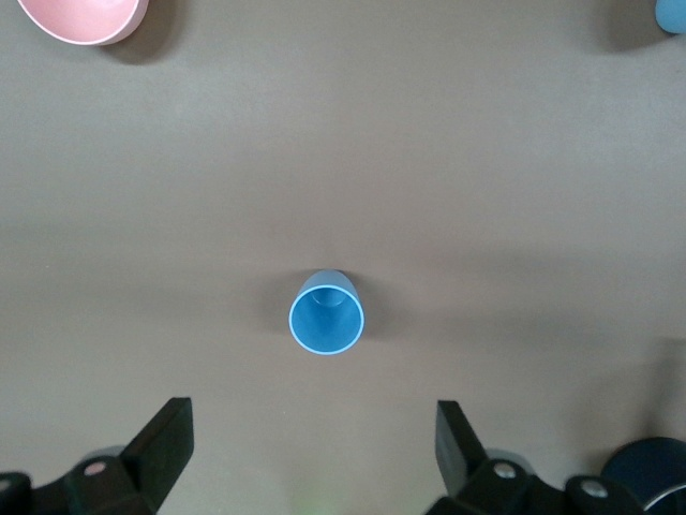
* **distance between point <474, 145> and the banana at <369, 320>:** No banana in view.
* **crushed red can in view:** No.
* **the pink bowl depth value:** 0.46 meters.
